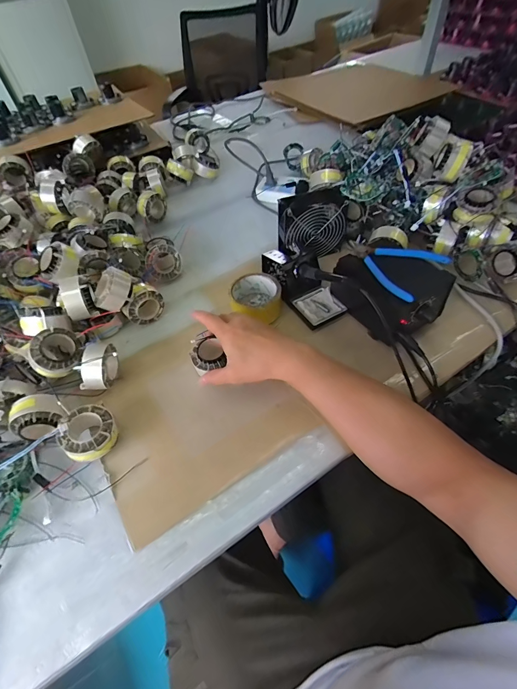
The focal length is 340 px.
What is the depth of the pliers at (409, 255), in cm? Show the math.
Opposite edges: (364, 263), (452, 263)
Real size across the line of sight ≈ 13.4 cm
Apparent size = 452 − 364 = 88 px
Depth = focal length × real size ÷ apparent size = 340 × 13.4 ÷ 88 = 51.8 cm
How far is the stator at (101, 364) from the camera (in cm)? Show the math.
Opposite edges: (99, 342), (99, 390)
Real size across the line of sight ≈ 7.1 cm
Apparent size = 390 − 342 = 48 px
Depth = focal length × real size ÷ apparent size = 340 × 7.1 ÷ 48 = 50.3 cm
